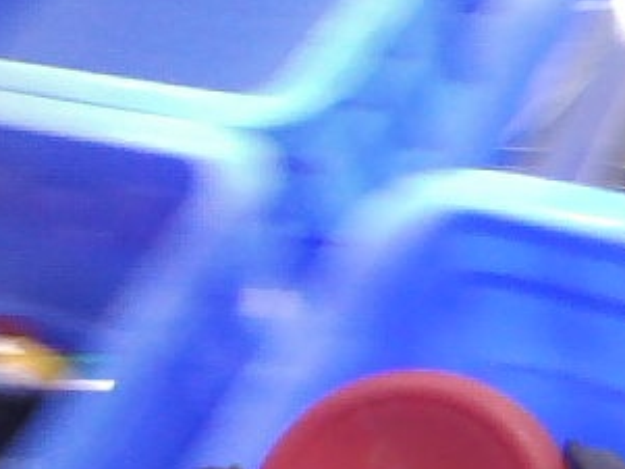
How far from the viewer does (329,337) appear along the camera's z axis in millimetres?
251

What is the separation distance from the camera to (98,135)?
1.073 ft

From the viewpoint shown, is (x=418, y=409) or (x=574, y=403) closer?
(x=418, y=409)

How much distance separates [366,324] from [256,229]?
64 millimetres

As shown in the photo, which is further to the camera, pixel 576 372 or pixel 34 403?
pixel 34 403

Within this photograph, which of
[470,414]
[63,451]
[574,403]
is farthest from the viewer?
[574,403]

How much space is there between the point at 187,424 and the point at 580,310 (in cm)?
11.6

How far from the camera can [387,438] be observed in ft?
0.345

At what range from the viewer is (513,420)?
10.4 cm

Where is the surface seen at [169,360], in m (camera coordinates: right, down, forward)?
(-0.038, 0.034, 0.278)

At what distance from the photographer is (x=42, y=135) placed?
1.127 feet

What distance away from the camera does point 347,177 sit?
352mm

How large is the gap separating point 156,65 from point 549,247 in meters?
0.405

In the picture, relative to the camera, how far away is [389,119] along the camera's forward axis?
0.370 m

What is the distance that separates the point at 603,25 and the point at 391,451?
0.457 meters

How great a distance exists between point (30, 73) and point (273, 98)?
0.099 m

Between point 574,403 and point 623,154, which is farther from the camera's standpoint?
point 623,154

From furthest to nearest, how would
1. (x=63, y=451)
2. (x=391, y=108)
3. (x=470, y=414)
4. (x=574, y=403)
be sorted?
(x=391, y=108), (x=574, y=403), (x=63, y=451), (x=470, y=414)

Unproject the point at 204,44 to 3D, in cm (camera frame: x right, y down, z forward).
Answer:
(-6.3, -11.3, 61.5)

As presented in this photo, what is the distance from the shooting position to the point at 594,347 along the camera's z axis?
0.926ft

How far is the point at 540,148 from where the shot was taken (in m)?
0.476

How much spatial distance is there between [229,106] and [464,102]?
140 millimetres

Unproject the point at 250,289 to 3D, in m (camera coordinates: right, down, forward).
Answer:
(-0.019, 0.017, 0.312)
